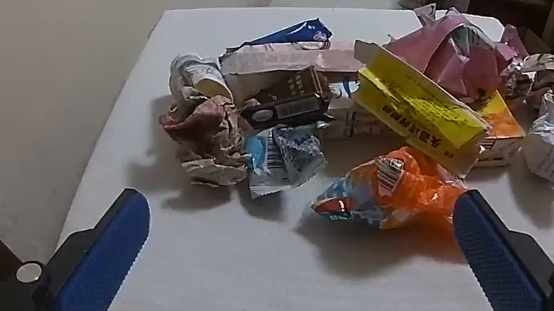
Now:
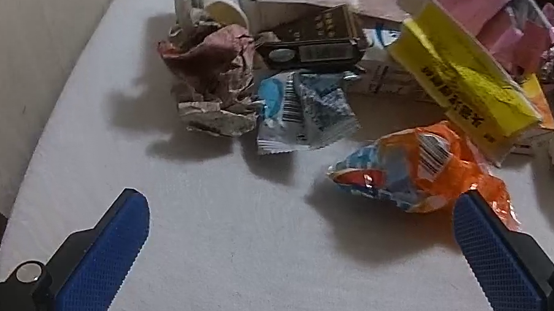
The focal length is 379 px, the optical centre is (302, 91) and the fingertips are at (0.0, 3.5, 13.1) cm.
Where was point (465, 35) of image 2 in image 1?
[413, 71]
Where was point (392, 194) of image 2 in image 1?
[362, 213]
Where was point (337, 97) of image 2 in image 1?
[310, 142]
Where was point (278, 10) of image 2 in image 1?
[257, 80]
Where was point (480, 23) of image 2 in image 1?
[428, 58]
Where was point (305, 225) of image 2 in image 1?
[298, 250]
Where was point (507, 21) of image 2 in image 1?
[451, 50]
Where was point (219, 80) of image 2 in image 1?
[212, 142]
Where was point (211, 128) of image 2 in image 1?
[210, 180]
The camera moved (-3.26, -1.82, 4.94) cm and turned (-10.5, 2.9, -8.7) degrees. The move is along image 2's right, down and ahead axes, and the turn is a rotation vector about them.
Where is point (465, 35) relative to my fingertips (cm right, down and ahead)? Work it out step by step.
In image 1: (413, 71)
Lens distortion: too large to triangulate
Depth by eye ≈ 23.6 cm
Right of the camera ≈ 11.0 cm
Down from the camera ≈ -3.7 cm
Offset = (right, down, depth) - fingertips = (11.0, -3.7, 23.6) - (0.0, 3.5, 13.1) = (11.0, -7.2, 10.5) cm
Between the fingers? no
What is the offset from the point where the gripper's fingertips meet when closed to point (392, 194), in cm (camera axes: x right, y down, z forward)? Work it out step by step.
In image 1: (362, 213)
Lens distortion: small
Without the rotation = (362, 213) rotated by (10.5, -2.9, 8.7) degrees = (327, 145)
Disparity in x = 327 - 392 = -65 px
Pixels from centre = 327 - 302 = 25 px
Depth = (focal length * move right - pixels from centre * move ahead) / disparity = (379 * (-3.26) - 25 * 4.94) / (-65) = (-1235.54 - 123.5) / (-65) = -1359.04 / (-65) = 20.9 cm
Right of the camera ≈ 5.2 cm
Down from the camera ≈ 6.0 cm
Offset = (right, down, depth) - fingertips = (5.2, 6.0, 20.9) - (0.0, 3.5, 13.1) = (5.2, 2.5, 7.8) cm
Between the fingers? no
